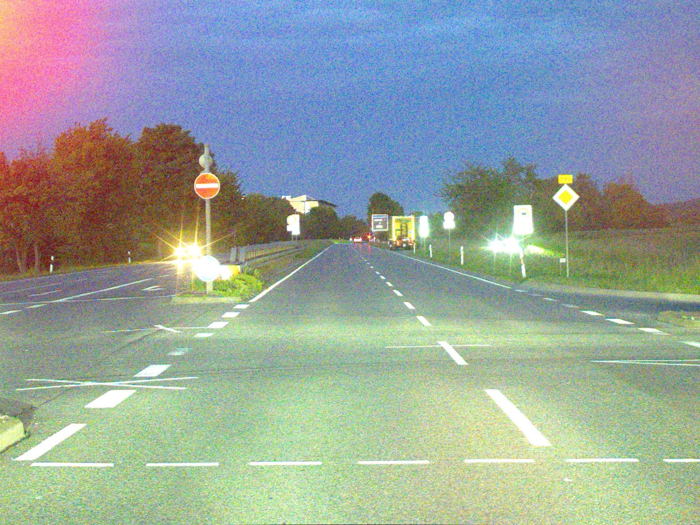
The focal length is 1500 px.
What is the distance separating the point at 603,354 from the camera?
19.7 meters

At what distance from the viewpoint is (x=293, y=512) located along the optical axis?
27.3ft

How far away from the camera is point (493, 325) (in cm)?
2591

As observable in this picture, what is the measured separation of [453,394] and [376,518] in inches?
256

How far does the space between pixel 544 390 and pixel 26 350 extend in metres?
8.51

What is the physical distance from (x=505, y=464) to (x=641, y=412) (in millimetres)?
3588

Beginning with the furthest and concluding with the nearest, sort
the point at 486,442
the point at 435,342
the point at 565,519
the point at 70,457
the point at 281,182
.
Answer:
the point at 281,182
the point at 435,342
the point at 486,442
the point at 70,457
the point at 565,519

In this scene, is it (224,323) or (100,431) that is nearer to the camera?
(100,431)

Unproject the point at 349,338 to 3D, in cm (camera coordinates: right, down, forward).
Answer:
(-1, 113, 2232)

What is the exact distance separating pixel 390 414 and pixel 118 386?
361 centimetres

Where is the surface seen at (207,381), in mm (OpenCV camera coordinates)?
(-1513, 1255, 15904)

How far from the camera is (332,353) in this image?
19716mm

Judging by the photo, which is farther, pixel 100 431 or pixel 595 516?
pixel 100 431

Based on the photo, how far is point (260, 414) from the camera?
13.0m

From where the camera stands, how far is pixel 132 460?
10207 mm

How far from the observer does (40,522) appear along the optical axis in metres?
8.03

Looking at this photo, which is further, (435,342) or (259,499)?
(435,342)

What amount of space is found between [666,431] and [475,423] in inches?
59.9

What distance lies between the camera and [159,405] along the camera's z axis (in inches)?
535

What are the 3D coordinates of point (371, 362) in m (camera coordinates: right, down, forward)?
(0.26, 1.21, 18.34)

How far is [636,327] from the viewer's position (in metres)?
25.6

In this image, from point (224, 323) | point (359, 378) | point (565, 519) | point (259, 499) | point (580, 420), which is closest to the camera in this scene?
point (565, 519)

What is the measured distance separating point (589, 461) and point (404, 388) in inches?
200
